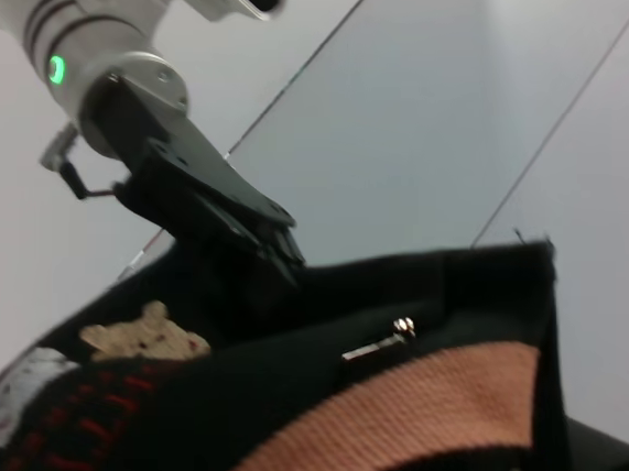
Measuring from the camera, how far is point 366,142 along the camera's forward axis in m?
0.841

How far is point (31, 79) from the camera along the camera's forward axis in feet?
2.396

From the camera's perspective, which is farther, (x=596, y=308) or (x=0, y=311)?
(x=0, y=311)

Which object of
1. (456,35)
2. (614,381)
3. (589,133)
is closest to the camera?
(614,381)

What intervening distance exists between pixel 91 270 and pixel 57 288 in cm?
4.5

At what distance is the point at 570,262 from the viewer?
647 millimetres

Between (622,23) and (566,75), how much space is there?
0.316 ft

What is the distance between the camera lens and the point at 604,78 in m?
0.756

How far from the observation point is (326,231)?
2.574 feet

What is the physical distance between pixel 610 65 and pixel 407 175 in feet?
0.861

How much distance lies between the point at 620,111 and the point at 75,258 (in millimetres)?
650

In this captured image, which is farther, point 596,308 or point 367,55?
point 367,55

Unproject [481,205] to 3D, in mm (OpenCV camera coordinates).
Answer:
(183, -33, 724)

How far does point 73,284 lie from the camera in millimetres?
831

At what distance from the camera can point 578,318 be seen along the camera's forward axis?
0.613m

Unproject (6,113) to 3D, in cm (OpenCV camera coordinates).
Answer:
(-32.7, -12.9, 72.6)

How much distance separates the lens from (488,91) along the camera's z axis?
0.811m

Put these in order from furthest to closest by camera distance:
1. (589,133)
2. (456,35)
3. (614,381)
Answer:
(456,35) → (589,133) → (614,381)

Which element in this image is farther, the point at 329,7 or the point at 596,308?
the point at 329,7

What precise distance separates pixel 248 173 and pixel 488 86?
32.6 centimetres

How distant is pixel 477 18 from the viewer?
2.924ft

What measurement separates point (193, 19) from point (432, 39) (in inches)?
12.43

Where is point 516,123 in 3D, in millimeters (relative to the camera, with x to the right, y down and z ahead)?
(233, -129, 768)
